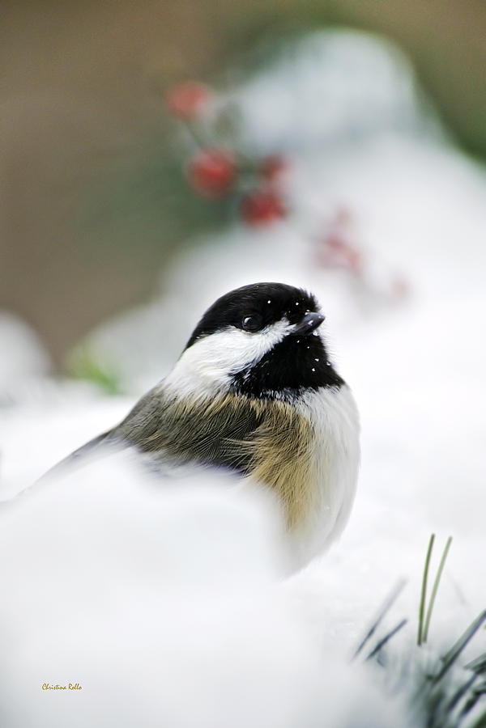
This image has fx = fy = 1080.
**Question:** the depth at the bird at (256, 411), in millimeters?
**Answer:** The bird at (256, 411) sits about 219 millimeters away.

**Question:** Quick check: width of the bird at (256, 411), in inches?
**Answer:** My estimate is 2.5 inches.

